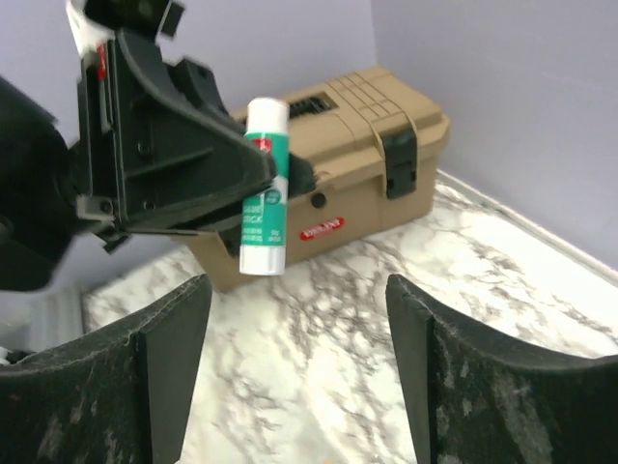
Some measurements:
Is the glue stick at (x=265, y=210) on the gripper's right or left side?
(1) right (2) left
2
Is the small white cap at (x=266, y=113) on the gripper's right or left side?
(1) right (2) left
2
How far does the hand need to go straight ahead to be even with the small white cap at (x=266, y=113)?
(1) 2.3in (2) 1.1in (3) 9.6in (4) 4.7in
1
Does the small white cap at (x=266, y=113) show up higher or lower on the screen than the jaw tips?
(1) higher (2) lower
1
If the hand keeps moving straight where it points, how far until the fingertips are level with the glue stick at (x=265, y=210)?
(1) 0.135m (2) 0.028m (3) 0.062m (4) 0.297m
2
